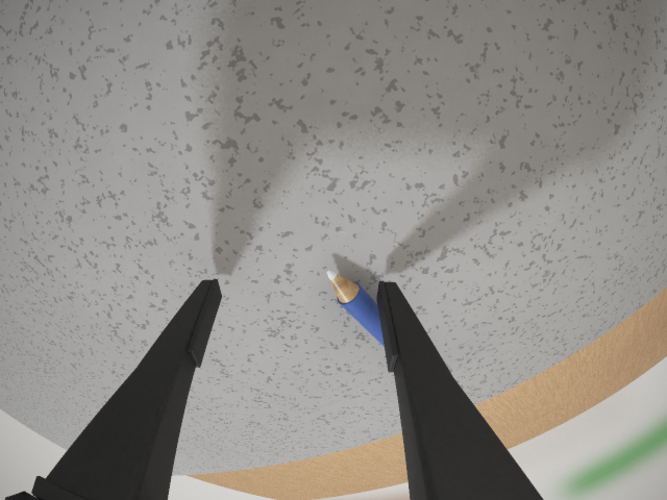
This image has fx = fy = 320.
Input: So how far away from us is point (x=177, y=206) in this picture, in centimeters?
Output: Approximately 10.5 centimeters.
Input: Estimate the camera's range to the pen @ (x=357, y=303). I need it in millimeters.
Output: The camera is 121 millimeters from the pen @ (x=357, y=303).
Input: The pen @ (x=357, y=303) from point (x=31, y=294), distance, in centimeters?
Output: The distance is about 18.7 centimeters.
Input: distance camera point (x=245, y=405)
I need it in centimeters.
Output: Looks like 19.6 centimeters.
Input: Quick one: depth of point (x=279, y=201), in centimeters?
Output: Roughly 10.6 centimeters from the viewpoint.
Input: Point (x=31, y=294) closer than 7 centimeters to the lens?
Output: no
